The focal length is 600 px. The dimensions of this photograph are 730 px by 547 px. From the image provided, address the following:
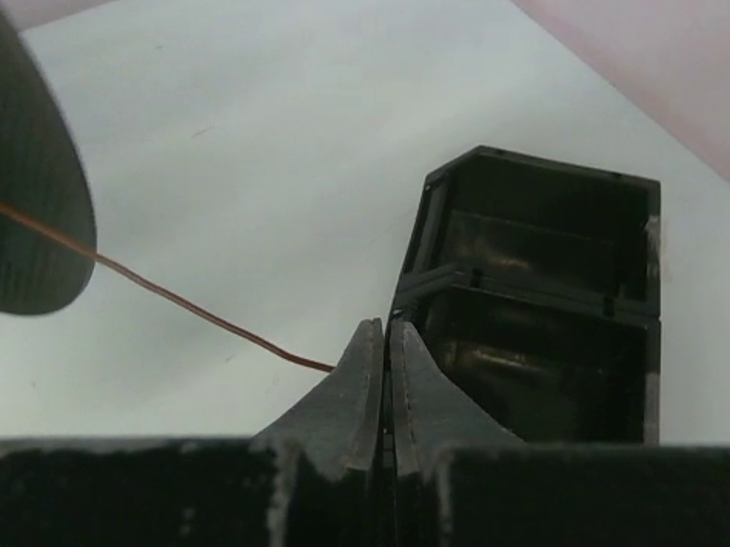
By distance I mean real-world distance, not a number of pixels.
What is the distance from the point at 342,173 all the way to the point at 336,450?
0.497 metres

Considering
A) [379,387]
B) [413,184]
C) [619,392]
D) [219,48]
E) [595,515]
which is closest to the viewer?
[595,515]

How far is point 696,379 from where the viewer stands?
0.447 metres

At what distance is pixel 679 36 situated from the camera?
0.527 m

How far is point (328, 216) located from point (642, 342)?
27.6 cm

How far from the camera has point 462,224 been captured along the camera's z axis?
0.521 m

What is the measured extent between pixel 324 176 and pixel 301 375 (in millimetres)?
193

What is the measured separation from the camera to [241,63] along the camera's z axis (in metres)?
0.636

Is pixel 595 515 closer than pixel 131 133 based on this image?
Yes

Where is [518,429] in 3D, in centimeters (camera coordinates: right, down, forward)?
(11.0, 11.2, 43.0)

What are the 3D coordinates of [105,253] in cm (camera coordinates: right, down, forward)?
(-21.8, -1.7, 51.6)

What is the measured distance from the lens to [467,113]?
59.4 cm

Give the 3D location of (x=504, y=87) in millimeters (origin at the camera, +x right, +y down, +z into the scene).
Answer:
(144, -193, 613)

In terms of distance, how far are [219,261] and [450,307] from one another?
203 millimetres

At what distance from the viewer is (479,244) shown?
0.512 metres

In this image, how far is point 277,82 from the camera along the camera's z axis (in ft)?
2.034

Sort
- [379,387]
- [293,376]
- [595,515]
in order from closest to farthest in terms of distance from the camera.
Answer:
[595,515] < [379,387] < [293,376]

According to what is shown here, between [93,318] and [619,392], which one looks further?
[93,318]

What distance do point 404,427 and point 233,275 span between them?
43.5 centimetres

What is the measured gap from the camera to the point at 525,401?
0.439 metres

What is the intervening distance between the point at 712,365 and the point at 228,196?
426mm

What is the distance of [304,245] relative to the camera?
1.696ft

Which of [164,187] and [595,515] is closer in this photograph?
[595,515]
